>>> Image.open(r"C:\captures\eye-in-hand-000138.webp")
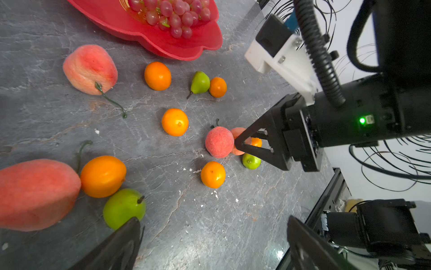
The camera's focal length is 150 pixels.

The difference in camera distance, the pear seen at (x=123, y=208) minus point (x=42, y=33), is -31 mm.
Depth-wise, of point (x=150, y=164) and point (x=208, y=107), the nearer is point (x=150, y=164).
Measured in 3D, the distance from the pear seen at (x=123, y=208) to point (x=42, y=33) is 183 mm.
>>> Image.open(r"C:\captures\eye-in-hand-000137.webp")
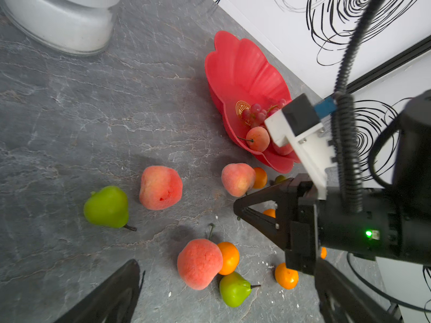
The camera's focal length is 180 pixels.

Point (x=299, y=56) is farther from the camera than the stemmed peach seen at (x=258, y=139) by 312 mm.
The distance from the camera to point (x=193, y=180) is 237 mm.
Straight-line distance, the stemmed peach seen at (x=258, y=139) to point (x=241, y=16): 394 mm.
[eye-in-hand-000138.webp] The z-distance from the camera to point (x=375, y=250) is 270 mm.
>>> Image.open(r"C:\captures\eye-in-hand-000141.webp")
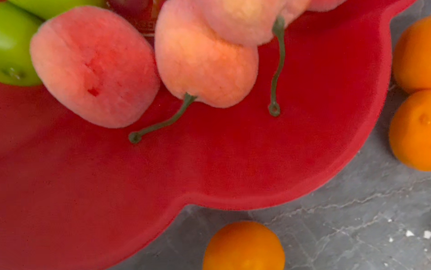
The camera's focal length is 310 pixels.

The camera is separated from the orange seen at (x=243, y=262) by 112 mm.
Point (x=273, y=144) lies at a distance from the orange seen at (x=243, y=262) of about 44 mm.
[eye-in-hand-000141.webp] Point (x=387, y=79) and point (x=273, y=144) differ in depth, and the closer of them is point (x=387, y=79).
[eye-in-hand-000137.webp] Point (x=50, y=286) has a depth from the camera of 138 mm.
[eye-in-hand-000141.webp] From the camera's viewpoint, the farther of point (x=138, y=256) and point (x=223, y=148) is point (x=138, y=256).
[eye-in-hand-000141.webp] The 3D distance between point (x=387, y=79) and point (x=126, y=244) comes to 95 mm.
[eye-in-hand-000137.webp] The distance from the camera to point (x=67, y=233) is 153 mm.
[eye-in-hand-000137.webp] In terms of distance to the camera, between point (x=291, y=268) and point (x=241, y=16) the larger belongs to point (x=241, y=16).
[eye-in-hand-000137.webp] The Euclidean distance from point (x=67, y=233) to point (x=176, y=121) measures 158 mm.
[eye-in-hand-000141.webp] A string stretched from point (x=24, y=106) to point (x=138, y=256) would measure 77 mm.
